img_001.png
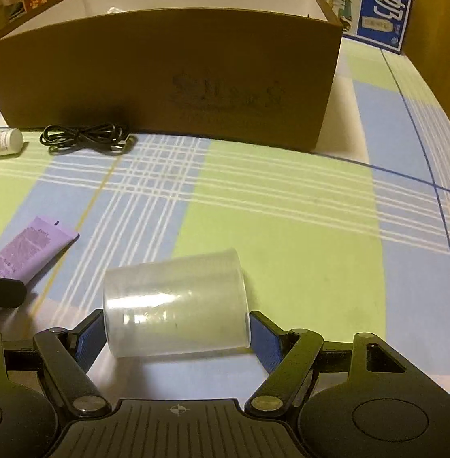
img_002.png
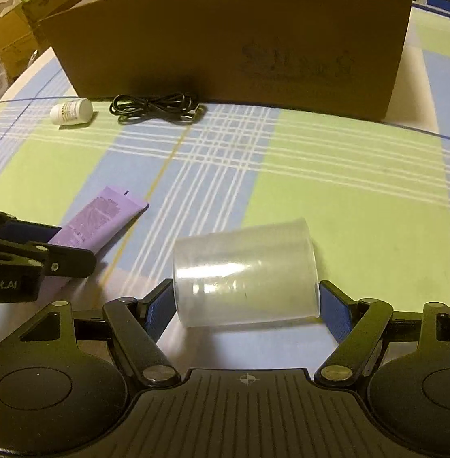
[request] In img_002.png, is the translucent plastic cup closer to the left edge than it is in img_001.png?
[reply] no
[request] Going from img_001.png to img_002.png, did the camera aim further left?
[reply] yes
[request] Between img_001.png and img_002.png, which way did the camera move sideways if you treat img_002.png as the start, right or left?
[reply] right
